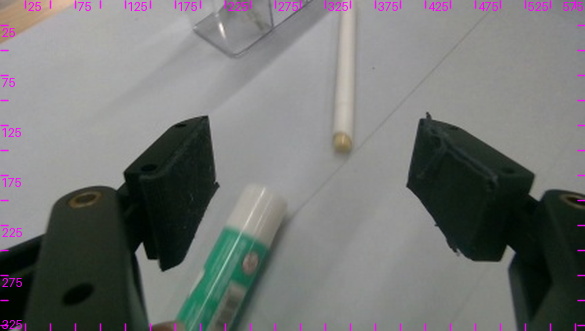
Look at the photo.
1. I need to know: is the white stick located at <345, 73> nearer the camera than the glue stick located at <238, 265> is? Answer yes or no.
no
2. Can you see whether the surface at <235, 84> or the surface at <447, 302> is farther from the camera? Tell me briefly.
The surface at <235, 84>, by depth.
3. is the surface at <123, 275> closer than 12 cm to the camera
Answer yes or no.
yes
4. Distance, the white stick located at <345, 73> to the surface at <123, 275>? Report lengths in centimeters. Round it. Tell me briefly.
Roughly 19 cm in a straight line.
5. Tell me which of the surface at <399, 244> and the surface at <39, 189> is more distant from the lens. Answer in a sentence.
The surface at <39, 189> is farther.
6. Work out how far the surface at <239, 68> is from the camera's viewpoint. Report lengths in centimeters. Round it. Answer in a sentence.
I'd say 23 cm.
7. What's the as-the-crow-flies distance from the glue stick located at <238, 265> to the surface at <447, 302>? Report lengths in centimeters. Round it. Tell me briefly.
Best guess: 10 cm.
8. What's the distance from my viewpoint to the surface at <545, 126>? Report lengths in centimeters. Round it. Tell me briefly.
About 19 cm from the camera.
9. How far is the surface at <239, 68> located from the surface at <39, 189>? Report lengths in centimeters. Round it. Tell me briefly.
About 16 cm, straight-line.
